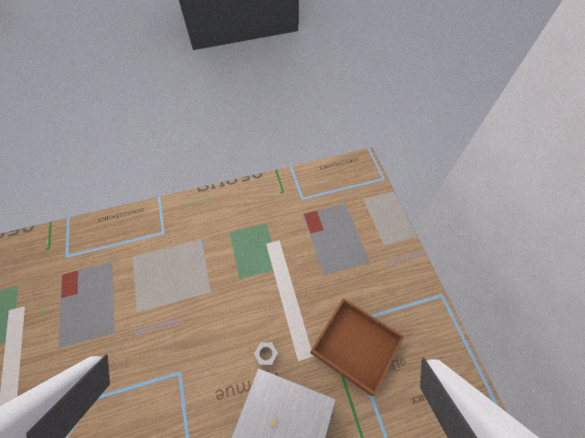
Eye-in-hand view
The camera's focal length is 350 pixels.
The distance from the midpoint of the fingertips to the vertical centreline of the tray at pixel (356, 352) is 4 inches.
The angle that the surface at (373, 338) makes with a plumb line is 90°.
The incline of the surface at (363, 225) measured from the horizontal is 0°.
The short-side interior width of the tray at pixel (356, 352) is 3 inches.
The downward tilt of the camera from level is 61°.
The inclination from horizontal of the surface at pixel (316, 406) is 0°.
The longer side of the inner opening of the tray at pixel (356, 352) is 3 inches.
